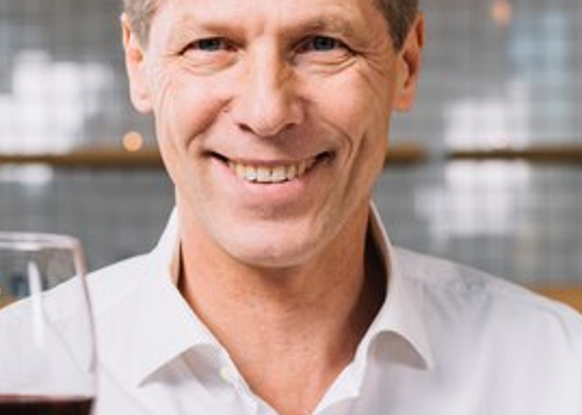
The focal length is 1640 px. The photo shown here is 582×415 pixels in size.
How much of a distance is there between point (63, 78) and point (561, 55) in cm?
157

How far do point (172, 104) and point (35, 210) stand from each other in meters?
3.87

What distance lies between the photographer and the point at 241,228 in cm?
132

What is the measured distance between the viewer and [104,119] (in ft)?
17.0

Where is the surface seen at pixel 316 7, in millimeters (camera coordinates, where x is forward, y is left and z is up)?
(1295, -20, 157)

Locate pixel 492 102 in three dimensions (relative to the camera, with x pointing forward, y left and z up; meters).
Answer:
(5.22, -0.64, 0.33)

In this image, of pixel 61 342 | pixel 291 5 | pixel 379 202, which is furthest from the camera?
pixel 379 202

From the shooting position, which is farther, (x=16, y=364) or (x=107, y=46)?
(x=107, y=46)

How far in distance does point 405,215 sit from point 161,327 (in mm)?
3811

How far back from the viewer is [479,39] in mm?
5232

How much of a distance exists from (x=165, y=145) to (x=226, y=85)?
0.30 feet

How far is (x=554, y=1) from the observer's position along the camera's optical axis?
522 centimetres

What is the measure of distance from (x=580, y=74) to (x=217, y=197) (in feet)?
13.2

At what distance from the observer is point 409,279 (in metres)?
1.48

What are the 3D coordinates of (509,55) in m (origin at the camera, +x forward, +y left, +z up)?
(5.22, -0.69, 0.48)

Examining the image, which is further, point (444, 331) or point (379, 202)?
point (379, 202)

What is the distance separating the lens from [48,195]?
5.14m

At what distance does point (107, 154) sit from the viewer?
4967 millimetres

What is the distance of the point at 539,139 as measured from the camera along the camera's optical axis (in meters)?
5.22

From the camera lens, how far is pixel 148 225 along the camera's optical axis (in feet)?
16.8

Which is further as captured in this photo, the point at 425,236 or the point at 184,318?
the point at 425,236

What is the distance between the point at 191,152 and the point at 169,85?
0.19 ft

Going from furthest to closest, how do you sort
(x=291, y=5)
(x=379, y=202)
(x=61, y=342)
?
(x=379, y=202), (x=291, y=5), (x=61, y=342)
